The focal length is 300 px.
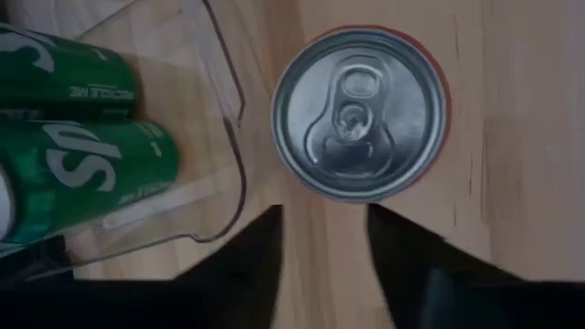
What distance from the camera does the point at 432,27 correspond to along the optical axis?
183mm

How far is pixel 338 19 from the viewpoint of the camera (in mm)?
196

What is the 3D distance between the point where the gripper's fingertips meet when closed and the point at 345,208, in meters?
0.112

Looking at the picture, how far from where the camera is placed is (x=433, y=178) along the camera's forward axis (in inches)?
7.79

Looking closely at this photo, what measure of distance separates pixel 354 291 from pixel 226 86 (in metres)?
0.185

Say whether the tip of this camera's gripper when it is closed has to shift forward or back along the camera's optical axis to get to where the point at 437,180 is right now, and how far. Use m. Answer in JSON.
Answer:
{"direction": "forward", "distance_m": 0.088}

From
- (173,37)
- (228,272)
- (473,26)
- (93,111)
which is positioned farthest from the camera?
(173,37)

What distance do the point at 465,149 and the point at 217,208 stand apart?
189mm

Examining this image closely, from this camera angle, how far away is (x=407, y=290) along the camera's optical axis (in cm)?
7.5

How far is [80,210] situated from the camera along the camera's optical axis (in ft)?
0.537

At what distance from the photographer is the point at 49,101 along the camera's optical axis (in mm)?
178

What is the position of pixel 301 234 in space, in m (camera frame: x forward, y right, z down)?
(0.230, 0.005, 0.051)

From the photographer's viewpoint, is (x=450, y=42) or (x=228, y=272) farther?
(x=450, y=42)

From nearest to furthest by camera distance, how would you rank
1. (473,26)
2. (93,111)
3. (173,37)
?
(473,26) < (93,111) < (173,37)

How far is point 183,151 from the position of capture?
0.244 metres

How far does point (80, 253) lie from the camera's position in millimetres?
297

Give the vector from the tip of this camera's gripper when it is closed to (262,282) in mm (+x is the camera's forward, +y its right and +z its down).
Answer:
(-36, -18, 9)

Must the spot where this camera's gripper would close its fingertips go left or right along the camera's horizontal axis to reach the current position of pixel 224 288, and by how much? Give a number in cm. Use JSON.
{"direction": "left", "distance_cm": 2.2}

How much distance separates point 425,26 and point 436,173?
94mm

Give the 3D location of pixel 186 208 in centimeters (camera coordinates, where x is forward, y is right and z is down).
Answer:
(25.3, -9.3, 3.5)

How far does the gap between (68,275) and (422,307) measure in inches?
14.28

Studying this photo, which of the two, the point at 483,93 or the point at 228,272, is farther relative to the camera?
the point at 483,93

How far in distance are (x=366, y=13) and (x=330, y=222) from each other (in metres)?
0.146

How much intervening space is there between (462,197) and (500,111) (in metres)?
0.058

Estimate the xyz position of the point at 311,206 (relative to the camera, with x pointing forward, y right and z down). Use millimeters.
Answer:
(224, 13, 29)

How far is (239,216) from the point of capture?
24.1 centimetres

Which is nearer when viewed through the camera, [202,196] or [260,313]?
[260,313]
